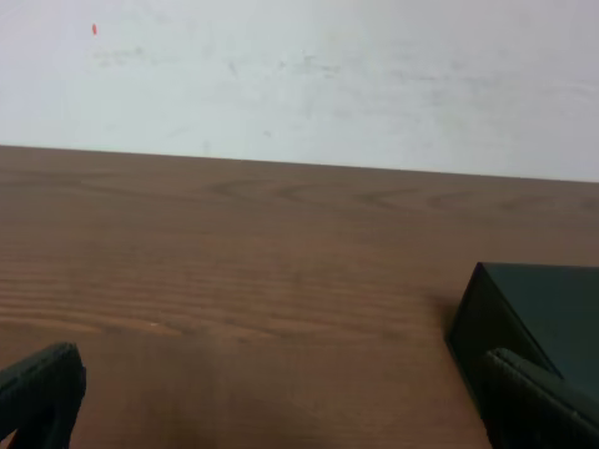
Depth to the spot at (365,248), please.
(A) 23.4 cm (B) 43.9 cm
B

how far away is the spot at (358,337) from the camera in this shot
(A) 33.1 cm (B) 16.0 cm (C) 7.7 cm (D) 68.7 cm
A

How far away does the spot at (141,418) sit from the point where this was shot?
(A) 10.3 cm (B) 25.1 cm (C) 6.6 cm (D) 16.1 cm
B

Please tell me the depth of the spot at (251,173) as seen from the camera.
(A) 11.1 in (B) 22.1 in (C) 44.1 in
B

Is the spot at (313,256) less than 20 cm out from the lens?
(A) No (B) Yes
A

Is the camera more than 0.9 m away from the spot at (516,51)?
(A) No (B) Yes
A

